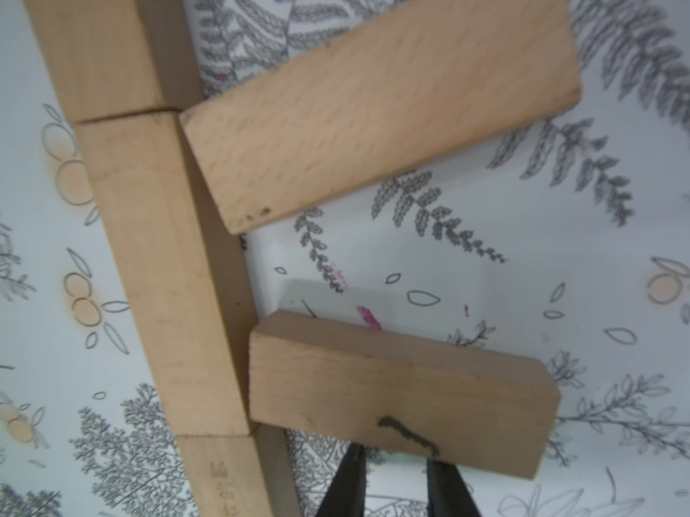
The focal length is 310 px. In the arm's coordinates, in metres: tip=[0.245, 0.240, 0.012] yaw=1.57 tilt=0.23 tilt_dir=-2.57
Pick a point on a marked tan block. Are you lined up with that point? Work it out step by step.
Marked tan block: at (454, 404)
Where the gripper would land: (395, 448)
Offset right in the image ≈ 0.016 m
Offset up in the image ≈ 0.028 m
Image right, in the arm's axes = (cos(yaw), sin(yaw)) = (cos(1.57), sin(1.57)) = (0.001, 1.000)
Image up, in the arm's axes = (-sin(yaw), cos(yaw)) = (-1.000, 0.001)
Move = offset right · image right + offset up · image up = 0.016 · (0.001, 1.000) + 0.028 · (-1.000, 0.001) = (-0.028, 0.016) m
Target = tip + move = (0.245, 0.240) + (-0.028, 0.016) = (0.217, 0.256) m
Length of the move = √((-0.028)² + 0.016²) = 0.032 m
Lined up (within 0.02 m)? 0.032 ≥ 0.02, so no
